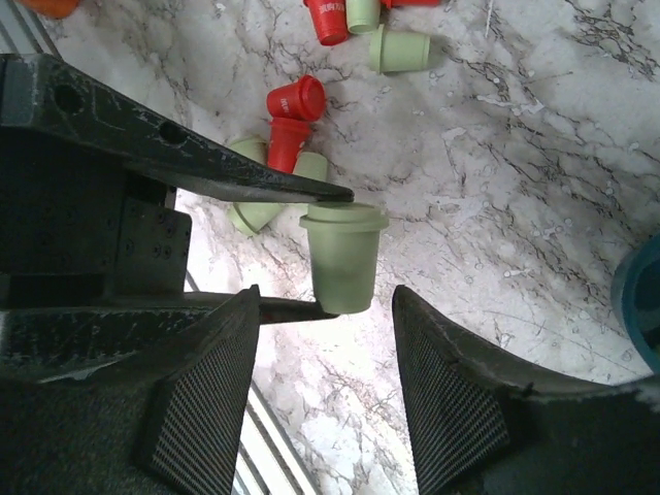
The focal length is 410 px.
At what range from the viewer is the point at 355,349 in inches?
13.14

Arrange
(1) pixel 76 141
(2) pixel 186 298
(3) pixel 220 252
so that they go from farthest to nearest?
(3) pixel 220 252
(2) pixel 186 298
(1) pixel 76 141

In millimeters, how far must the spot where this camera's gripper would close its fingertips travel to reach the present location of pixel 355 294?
21

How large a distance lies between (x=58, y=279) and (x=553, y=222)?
295mm

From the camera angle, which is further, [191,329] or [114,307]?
[114,307]

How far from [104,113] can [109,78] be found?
0.379 m

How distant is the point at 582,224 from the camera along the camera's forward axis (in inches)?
11.07

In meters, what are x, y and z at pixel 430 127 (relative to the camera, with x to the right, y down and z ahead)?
(0.077, -0.096, 0.317)

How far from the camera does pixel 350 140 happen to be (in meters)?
0.339

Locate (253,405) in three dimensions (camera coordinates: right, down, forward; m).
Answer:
(-0.071, 0.141, 0.365)

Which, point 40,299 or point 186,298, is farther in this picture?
point 186,298

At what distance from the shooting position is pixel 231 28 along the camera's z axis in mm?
380

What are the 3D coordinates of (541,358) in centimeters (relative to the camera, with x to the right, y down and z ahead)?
(15.0, 7.8, 28.8)

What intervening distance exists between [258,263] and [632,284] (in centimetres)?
27.3

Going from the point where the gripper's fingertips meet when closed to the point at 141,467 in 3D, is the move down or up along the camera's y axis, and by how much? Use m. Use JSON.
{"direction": "down", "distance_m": 0.017}

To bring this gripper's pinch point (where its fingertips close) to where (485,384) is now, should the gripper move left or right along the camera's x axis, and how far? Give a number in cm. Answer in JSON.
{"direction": "right", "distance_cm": 3.0}

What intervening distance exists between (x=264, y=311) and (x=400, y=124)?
0.225 m

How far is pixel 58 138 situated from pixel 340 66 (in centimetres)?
27.0

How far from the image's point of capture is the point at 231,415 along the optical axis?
0.356 ft

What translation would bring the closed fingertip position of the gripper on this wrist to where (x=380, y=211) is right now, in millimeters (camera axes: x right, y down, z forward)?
(25, -33, 12)

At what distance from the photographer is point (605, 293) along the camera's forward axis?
0.276 m

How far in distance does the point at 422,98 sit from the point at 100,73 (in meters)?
0.350

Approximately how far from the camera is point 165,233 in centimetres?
18.1

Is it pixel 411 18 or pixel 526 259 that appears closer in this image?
pixel 526 259

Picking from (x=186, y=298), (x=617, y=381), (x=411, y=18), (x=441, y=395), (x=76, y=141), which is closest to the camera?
(x=441, y=395)

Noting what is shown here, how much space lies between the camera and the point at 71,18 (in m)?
0.451

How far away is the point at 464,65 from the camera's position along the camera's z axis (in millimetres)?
309
